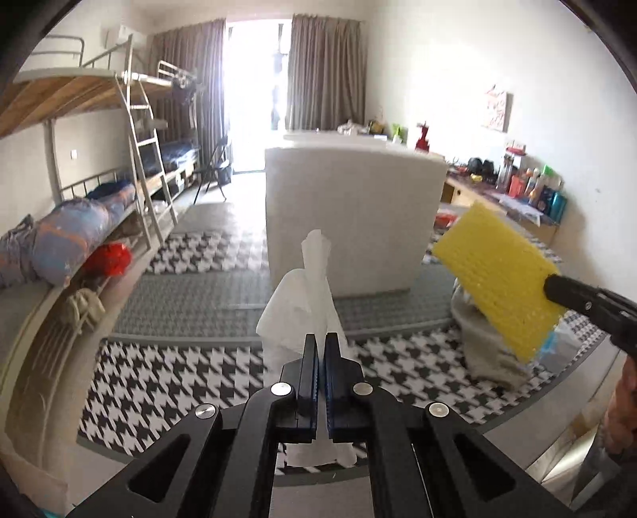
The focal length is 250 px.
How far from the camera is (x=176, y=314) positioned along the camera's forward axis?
239 millimetres

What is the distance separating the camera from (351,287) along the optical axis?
0.892 feet

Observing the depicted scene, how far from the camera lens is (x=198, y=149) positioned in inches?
112.17

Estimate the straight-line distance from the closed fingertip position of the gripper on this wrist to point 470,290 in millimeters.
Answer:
112

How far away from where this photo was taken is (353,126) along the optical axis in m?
2.62

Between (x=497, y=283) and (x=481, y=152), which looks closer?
(x=497, y=283)

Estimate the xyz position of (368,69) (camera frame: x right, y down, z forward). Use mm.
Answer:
(718, -3134, 2640)

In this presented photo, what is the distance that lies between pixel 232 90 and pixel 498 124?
3450 mm

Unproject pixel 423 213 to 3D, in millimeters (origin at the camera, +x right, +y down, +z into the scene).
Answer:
(105, -65, 228)

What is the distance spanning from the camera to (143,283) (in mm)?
276

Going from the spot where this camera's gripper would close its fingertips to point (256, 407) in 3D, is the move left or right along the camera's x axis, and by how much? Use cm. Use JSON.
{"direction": "left", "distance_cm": 2.0}

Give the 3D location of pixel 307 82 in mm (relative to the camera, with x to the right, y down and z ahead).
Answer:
(-191, -2837, 2727)

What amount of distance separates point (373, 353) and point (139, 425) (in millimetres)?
224

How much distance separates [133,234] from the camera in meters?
1.73

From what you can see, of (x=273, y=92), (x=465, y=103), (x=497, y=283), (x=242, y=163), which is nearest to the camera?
(x=497, y=283)

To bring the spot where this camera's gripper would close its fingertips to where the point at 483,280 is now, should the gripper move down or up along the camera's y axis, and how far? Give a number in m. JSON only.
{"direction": "up", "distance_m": 0.033}

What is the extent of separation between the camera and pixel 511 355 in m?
0.19

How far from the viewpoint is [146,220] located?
5.672 feet

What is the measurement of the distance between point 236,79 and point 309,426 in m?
4.09

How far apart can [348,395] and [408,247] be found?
208 millimetres

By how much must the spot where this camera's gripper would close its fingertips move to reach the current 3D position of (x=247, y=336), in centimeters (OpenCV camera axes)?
(-7.1, 2.2, 9.7)

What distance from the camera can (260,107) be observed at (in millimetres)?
2959

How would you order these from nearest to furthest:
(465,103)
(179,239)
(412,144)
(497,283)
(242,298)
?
(497,283)
(242,298)
(179,239)
(465,103)
(412,144)

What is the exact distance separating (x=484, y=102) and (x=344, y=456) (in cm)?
198.5

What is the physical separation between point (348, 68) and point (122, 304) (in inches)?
156.22

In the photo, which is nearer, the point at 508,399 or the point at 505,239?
the point at 505,239

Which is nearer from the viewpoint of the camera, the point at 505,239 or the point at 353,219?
the point at 505,239
